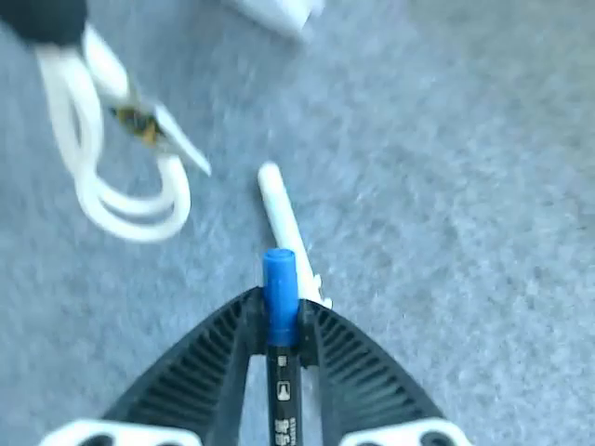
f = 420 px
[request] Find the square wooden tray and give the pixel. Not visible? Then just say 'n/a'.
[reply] n/a
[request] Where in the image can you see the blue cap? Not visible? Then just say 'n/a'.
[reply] (280, 280)
